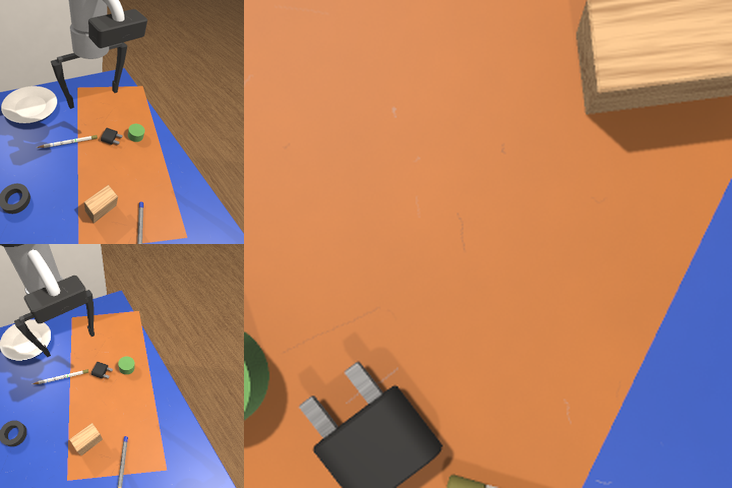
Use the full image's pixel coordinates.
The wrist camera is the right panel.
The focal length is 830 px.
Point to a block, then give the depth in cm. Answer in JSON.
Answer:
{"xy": [672, 45], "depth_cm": 27.6}

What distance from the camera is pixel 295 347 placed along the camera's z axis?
0.327 meters

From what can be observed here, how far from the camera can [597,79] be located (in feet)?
0.908

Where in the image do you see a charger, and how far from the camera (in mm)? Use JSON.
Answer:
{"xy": [372, 441], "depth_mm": 307}

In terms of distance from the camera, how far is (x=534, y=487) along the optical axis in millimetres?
324

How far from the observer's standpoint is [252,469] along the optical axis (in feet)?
1.074

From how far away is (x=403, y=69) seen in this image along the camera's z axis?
1.069 feet
